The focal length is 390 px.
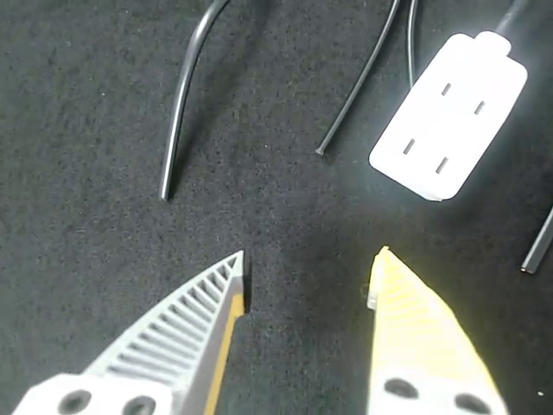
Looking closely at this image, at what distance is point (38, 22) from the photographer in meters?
0.184

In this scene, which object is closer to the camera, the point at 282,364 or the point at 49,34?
the point at 282,364

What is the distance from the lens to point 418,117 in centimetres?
12.9

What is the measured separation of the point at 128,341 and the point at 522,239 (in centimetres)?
13.4

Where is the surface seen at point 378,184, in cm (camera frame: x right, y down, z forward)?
(4.3, -0.7, 15.1)

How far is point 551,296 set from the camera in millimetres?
138

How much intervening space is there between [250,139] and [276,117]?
0.046 ft

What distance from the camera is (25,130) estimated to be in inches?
7.05

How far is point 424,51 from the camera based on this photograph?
15.3cm

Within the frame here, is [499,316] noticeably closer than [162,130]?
Yes

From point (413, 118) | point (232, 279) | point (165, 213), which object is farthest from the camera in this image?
point (165, 213)

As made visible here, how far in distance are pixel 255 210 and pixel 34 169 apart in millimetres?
103

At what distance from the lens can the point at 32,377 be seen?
166 mm

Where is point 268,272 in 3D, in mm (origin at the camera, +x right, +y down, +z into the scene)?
(1, 28, 154)

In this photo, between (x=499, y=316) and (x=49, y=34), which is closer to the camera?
(x=499, y=316)

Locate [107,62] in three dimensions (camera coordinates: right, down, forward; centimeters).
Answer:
(-7.1, -6.2, 17.5)

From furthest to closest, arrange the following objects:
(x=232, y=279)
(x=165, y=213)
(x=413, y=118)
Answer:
1. (x=165, y=213)
2. (x=413, y=118)
3. (x=232, y=279)

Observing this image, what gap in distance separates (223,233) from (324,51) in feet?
0.275

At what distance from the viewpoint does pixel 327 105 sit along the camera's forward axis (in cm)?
15.7

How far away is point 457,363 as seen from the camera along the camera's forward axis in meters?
0.080

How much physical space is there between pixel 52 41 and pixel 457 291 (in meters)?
0.202

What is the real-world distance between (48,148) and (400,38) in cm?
15.6

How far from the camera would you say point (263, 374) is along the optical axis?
0.150 meters
